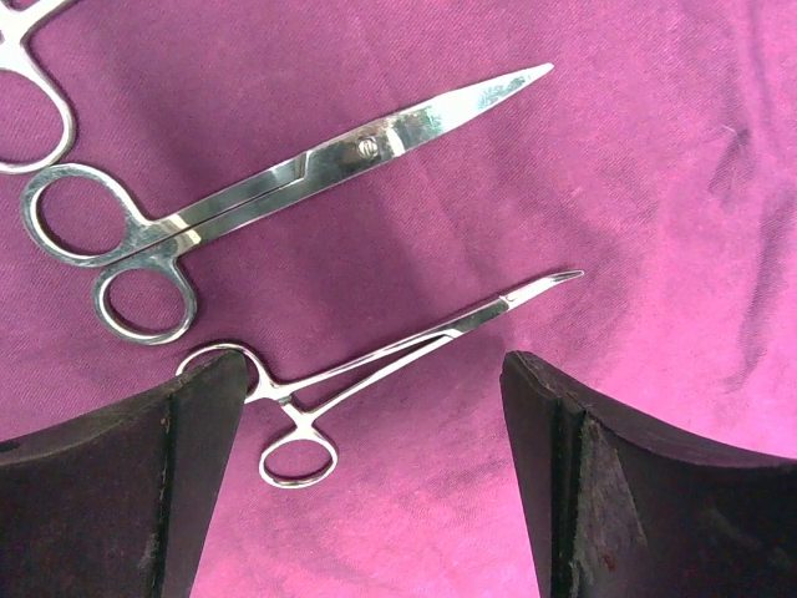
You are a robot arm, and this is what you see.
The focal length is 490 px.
tool tip to the small curved forceps located at (x=399, y=349), distance please
[centimeters]

1 centimeter.

